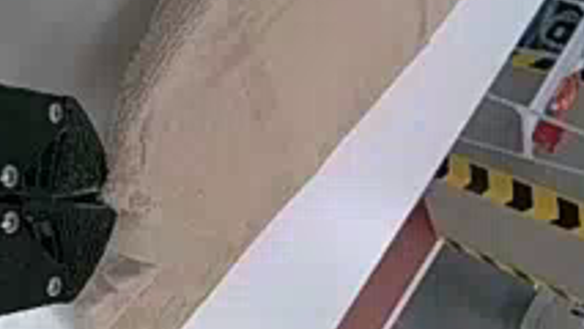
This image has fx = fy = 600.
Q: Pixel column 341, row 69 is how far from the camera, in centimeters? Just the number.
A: 49.6
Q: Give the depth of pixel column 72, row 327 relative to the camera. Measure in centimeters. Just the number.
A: 37.4
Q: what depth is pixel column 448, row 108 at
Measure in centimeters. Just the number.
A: 70.1
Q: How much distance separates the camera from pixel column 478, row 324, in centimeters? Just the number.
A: 479.9
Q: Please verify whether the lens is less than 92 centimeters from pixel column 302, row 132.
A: Yes.
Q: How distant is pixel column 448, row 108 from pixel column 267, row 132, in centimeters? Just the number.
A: 32.6
